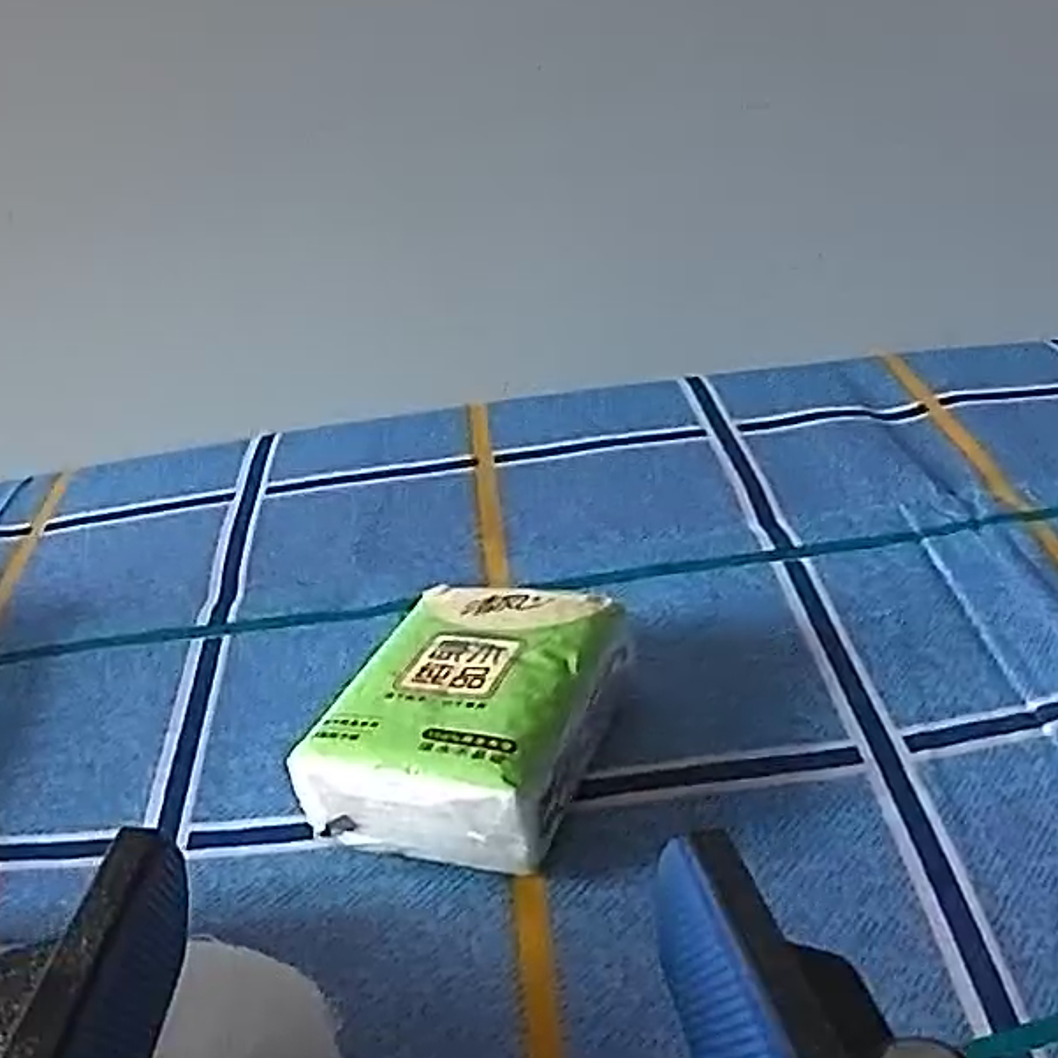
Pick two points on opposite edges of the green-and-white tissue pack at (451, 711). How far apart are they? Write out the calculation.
True size ≈ 5.2 cm
Edge pixels: (356, 677), (586, 760)
Size in the image = √((586 - 356)² + (760 - 677)²) = 245 px
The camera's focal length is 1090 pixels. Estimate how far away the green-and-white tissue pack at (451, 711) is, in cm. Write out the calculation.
Distance from the camera = focal length × true size / size in the image = 1090 × 5.2 / 245 = 23.1 cm
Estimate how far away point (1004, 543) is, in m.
0.280
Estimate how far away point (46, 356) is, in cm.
45.0
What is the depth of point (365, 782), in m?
0.215
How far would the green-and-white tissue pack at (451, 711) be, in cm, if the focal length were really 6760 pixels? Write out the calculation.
Distance from the camera = focal length × true size / size in the image = 6760 × 5.2 / 245 = 143.5 cm
